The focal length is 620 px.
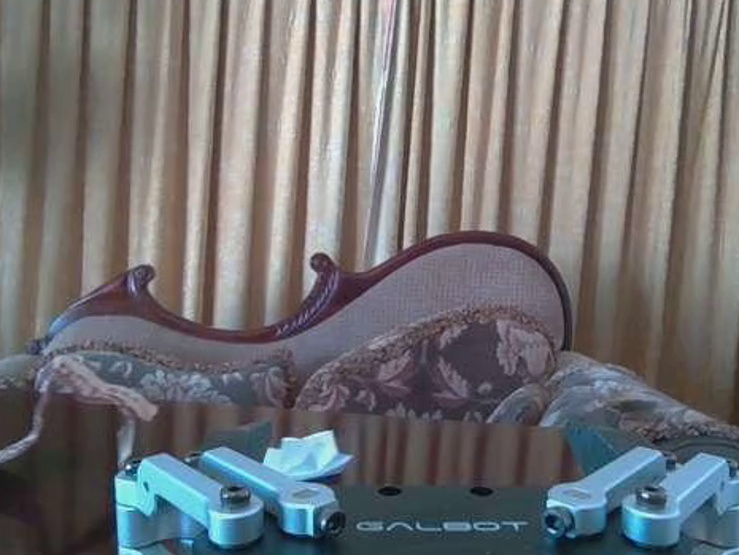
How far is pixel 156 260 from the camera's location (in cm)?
249.2

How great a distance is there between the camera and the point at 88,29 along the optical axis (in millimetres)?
2440

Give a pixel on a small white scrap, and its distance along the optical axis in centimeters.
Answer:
[304, 457], 56.6 centimeters

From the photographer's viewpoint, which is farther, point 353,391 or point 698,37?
point 698,37

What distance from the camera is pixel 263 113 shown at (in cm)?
245.8

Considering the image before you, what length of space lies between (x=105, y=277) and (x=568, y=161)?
191.4 cm

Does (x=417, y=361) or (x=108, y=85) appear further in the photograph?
(x=108, y=85)

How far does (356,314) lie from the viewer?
76.53 inches

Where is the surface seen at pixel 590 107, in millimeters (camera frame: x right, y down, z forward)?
(889, -684, 2472)

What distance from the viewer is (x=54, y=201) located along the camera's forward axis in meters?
2.498

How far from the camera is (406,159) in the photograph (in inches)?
97.72

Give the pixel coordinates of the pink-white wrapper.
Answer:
(70, 390)

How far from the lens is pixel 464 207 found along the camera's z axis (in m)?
2.532

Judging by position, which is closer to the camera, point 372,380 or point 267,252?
point 372,380

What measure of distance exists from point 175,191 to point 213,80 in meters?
0.460

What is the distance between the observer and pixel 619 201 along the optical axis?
8.191ft

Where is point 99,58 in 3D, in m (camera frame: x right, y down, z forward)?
(-1.049, -0.853, 2.450)

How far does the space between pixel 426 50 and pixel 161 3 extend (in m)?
1.045

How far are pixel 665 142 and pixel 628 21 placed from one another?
505 mm
